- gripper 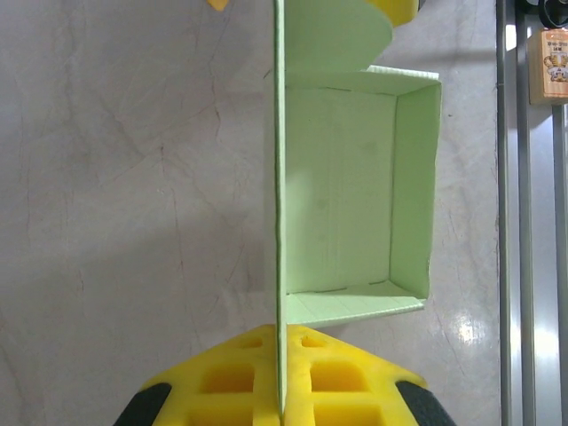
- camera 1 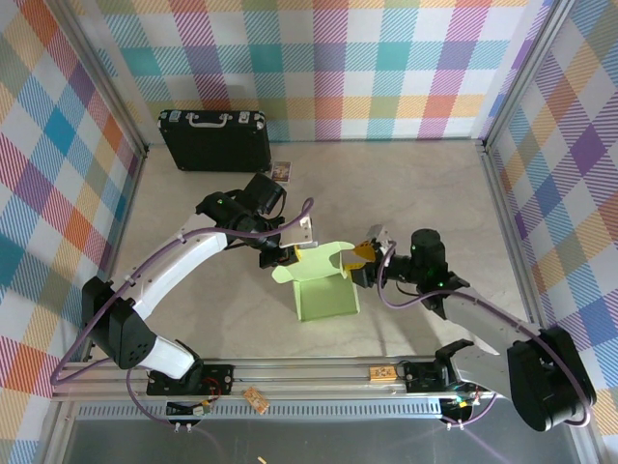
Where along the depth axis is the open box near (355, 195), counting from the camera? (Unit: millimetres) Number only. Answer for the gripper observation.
232
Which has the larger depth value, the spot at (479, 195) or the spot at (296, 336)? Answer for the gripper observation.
spot at (479, 195)
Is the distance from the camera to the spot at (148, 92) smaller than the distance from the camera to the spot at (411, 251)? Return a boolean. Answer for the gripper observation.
false
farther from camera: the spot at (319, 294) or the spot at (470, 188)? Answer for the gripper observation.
spot at (470, 188)
